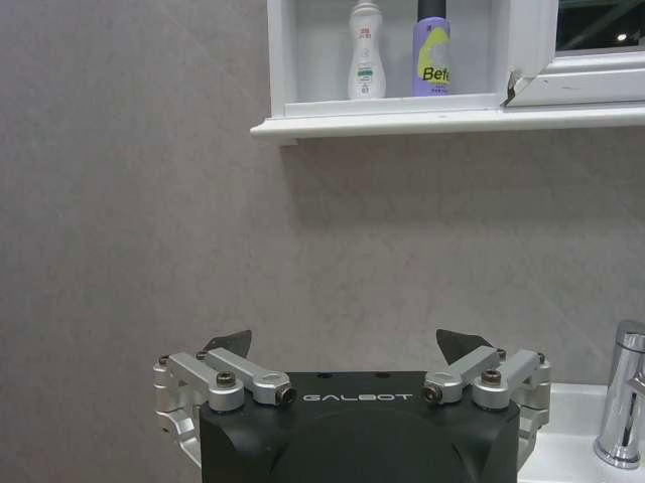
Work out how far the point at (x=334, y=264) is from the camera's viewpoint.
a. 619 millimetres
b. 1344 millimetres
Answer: a.
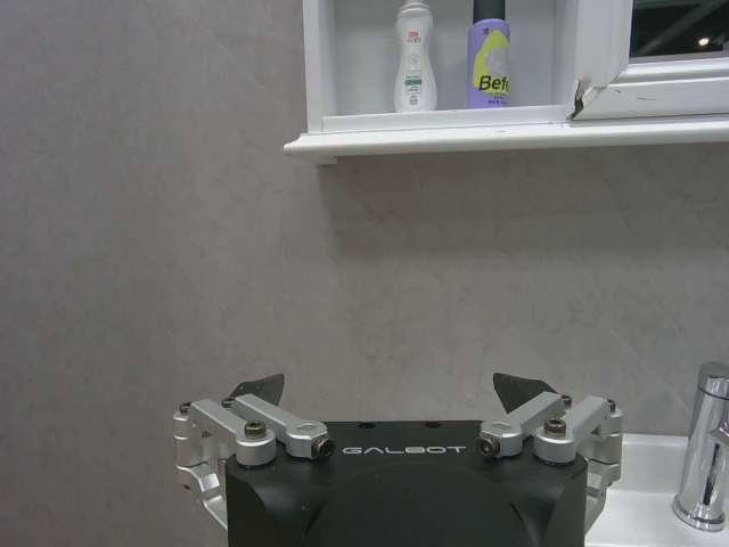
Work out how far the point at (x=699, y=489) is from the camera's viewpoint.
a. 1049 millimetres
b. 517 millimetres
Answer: b.
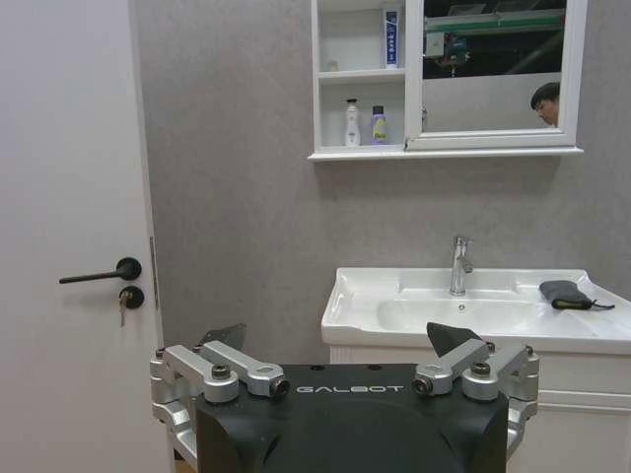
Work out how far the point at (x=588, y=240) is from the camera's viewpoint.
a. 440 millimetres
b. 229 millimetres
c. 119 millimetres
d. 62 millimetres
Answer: b.
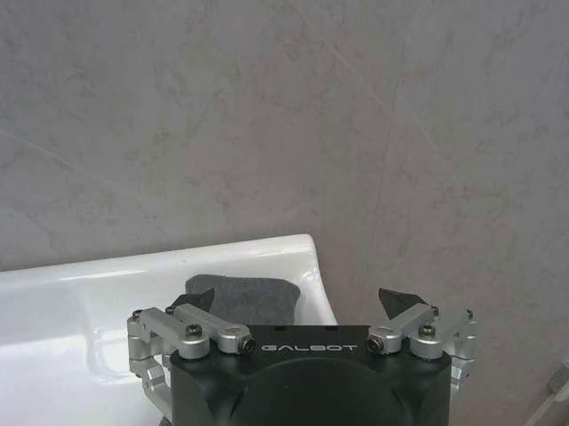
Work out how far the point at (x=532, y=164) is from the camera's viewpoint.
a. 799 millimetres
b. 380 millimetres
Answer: b.
